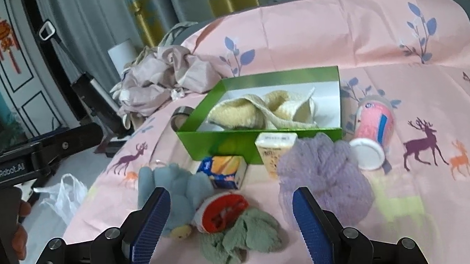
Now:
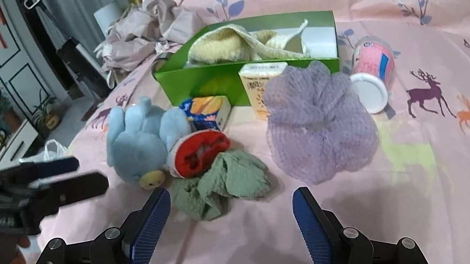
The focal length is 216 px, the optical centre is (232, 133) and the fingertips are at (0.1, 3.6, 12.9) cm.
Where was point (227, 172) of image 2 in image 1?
[247, 231]
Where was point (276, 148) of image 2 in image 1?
[286, 208]
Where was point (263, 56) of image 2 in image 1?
[275, 125]
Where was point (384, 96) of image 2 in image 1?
[381, 156]
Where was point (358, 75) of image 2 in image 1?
[358, 141]
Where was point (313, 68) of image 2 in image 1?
[318, 140]
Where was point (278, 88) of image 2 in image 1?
[289, 162]
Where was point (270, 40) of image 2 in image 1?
[282, 105]
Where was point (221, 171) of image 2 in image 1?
[242, 231]
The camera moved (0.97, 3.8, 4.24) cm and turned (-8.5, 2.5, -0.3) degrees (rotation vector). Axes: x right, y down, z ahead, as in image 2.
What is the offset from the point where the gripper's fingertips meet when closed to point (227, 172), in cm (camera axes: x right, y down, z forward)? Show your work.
Match in image 1: (247, 231)
Lens distortion: too large to triangulate
Depth: about 17.7 cm
Right of the camera = (x - centre x) * depth / focal length = (227 - 232) * 17.7 / 216 = -0.4 cm
Down from the camera = (y - centre y) * depth / focal length = (172 - 133) * 17.7 / 216 = 3.2 cm
From the fingertips = (right, down, depth) - fingertips = (-0.4, 3.2, 17.7) - (0.1, 3.6, 12.9) = (-0.5, -0.4, 4.8) cm
Is that point where the fingertips would close? no
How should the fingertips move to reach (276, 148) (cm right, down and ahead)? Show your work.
Match in image 1: (286, 208)
Lens distortion: too large to triangulate
Depth: about 20.7 cm
Right of the camera = (x - centre x) * depth / focal length = (276 - 232) * 20.7 / 216 = 4.2 cm
Down from the camera = (y - centre y) * depth / focal length = (148 - 133) * 20.7 / 216 = 1.4 cm
From the fingertips = (right, down, depth) - fingertips = (4.2, 1.4, 20.7) - (0.1, 3.6, 12.9) = (4.1, -2.2, 7.8) cm
Is that point where the fingertips would close? no
